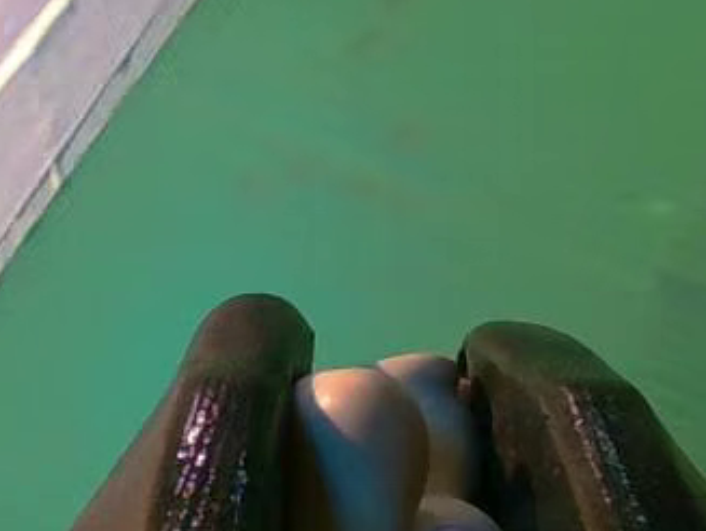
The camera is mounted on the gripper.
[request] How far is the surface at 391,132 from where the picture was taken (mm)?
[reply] roughly 165 millimetres
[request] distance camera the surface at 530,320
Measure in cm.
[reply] roughly 14.8 centimetres
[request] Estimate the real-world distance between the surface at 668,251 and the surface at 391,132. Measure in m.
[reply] roughly 0.054 metres
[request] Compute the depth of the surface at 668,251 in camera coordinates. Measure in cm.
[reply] roughly 14.8 centimetres
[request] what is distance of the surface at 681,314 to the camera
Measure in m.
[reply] roughly 0.144 metres
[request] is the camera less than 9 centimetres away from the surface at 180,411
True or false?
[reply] true
